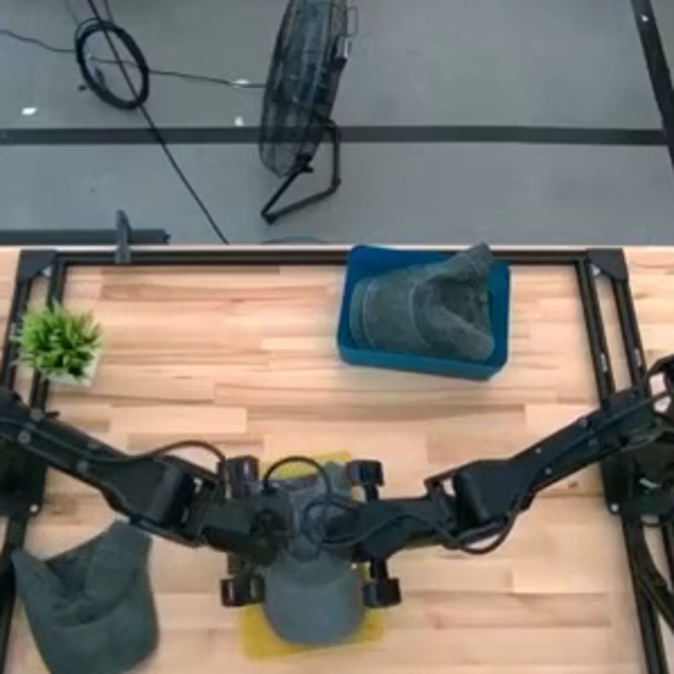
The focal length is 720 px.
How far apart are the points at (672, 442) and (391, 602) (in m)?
0.377
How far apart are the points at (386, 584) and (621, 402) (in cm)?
36.4
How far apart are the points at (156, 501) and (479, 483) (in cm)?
34.2
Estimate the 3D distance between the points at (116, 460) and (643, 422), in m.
0.509
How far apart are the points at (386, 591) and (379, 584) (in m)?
0.014
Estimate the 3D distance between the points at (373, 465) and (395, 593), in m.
0.159
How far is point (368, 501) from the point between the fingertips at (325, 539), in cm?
9.5
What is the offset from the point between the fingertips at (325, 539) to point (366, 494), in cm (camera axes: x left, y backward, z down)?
-5.1, 4.6, -6.9
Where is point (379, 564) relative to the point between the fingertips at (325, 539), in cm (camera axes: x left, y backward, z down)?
-6.6, 7.5, 1.2
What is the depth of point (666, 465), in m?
0.880
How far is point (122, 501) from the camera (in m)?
0.712
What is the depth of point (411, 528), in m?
0.758
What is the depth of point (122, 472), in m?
0.718
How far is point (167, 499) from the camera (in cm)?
73.4
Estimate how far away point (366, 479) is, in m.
0.901
